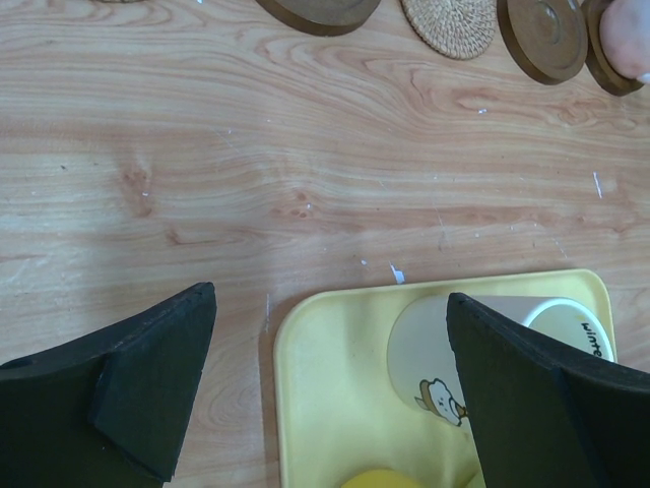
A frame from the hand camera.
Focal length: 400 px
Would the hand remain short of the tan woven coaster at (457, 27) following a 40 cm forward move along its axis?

no

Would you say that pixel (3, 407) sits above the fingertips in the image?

no

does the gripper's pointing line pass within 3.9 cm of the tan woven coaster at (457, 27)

no

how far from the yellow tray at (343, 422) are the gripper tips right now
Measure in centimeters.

12.5 cm

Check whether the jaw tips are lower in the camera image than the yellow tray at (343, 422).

no

